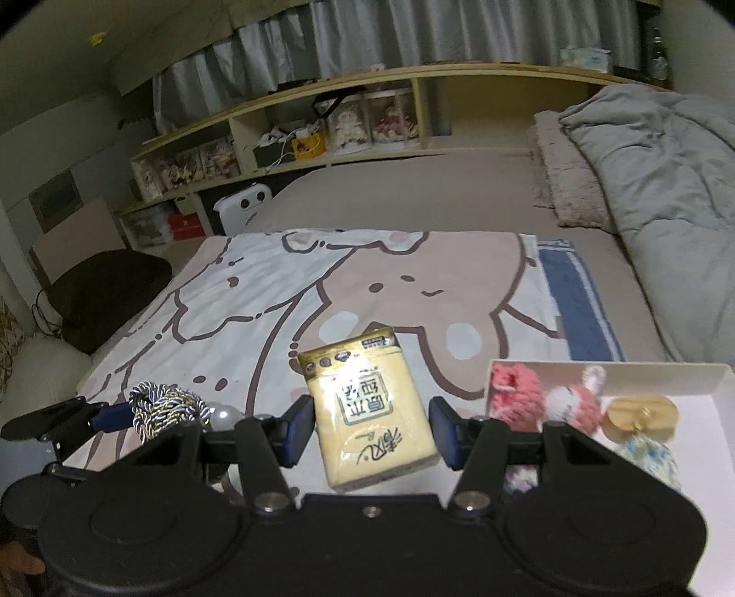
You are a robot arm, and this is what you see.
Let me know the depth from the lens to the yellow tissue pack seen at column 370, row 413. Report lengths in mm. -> 132 millimetres
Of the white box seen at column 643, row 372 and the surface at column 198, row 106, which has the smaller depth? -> the white box seen at column 643, row 372
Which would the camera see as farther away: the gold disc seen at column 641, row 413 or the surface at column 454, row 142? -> the surface at column 454, row 142
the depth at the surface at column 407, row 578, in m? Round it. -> 0.04 metres
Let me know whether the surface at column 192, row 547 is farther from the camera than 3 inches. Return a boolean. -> false
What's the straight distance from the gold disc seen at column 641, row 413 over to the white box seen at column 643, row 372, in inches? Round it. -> 2 inches
